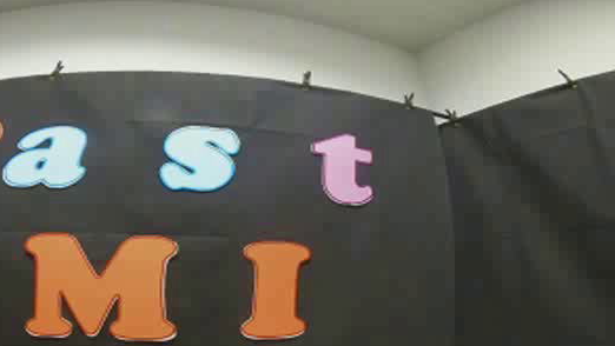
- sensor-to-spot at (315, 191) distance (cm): 111.3
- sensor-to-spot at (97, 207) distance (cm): 87.3
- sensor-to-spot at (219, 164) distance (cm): 104.1
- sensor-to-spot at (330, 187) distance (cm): 113.6
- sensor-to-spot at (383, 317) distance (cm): 102.5
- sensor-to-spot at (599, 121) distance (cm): 92.8
